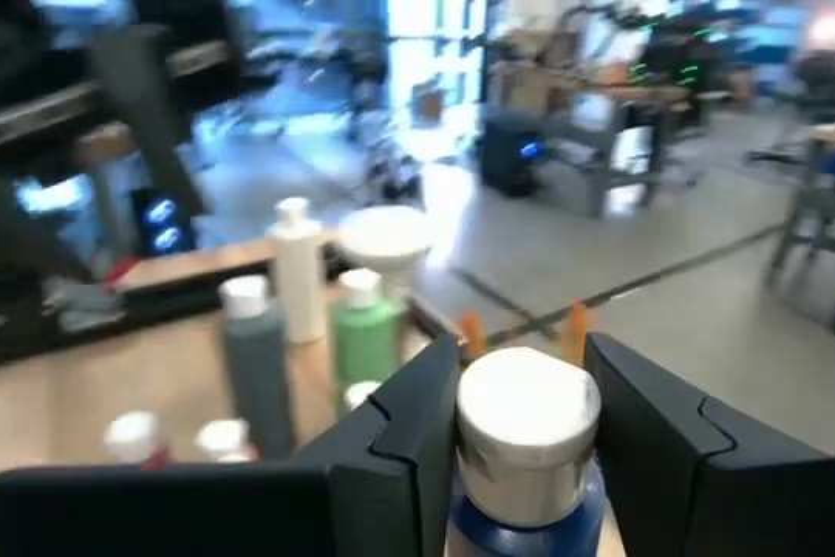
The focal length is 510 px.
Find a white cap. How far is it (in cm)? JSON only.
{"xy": [245, 288], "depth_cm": 36.8}
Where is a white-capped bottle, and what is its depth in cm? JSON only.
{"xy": [296, 232], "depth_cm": 51.8}
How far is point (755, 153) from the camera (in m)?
4.84
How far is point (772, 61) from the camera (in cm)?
489.0
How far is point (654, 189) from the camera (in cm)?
395.0
